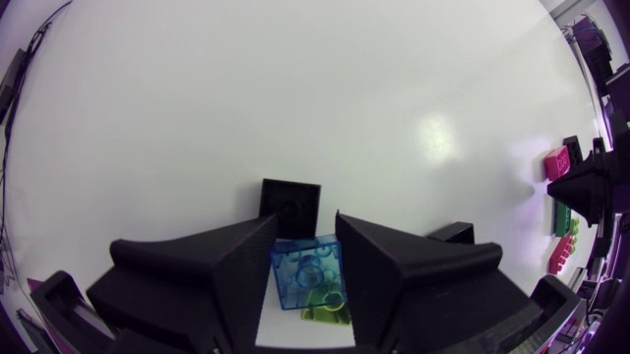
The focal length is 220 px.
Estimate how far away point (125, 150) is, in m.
0.138
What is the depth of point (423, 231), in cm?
14.0
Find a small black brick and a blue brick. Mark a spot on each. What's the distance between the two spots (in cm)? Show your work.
Small black brick: pixel (290, 202), depth ≈ 11.7 cm
Blue brick: pixel (307, 267), depth ≈ 10.4 cm
Difference across the image ≈ 3.3 cm
Depth difference = 11.7 − 10.4 = 1.3 cm
Total distance = √(difference across the image² + depth difference²) = √(3.3² + 1.3²) = 3.5 cm
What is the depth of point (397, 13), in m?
0.165
